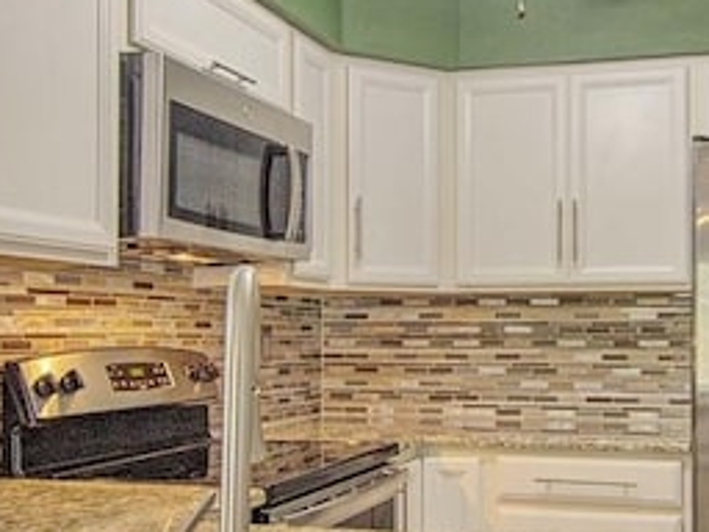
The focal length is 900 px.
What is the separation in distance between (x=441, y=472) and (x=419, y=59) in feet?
4.55

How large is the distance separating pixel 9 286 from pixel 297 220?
71 centimetres

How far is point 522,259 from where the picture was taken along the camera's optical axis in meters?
3.01

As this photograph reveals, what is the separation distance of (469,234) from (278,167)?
93cm

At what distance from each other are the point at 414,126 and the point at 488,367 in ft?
3.00

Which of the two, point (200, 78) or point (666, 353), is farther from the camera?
point (666, 353)

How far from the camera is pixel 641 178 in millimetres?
2879

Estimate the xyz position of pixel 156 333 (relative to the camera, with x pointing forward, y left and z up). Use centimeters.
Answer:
(256, 52, -19)

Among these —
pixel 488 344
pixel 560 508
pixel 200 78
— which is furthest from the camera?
pixel 488 344

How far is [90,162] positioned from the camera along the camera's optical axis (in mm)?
1904

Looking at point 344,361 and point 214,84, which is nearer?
point 214,84

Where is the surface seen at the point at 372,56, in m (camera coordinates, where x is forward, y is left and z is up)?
(3.06, -0.07, 0.69)

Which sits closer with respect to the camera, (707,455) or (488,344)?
(707,455)

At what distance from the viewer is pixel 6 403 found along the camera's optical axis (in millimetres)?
2043

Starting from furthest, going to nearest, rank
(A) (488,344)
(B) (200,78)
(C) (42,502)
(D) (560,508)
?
(A) (488,344)
(D) (560,508)
(B) (200,78)
(C) (42,502)

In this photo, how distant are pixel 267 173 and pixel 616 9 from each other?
1.41 metres

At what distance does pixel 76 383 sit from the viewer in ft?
6.97

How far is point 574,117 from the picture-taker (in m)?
2.99

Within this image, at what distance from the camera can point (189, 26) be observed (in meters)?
2.26

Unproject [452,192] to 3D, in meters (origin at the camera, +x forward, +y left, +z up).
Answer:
(3.12, -0.35, 0.25)

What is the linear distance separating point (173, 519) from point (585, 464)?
1.60 meters

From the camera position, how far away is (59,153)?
182 cm

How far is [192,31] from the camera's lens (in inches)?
89.3
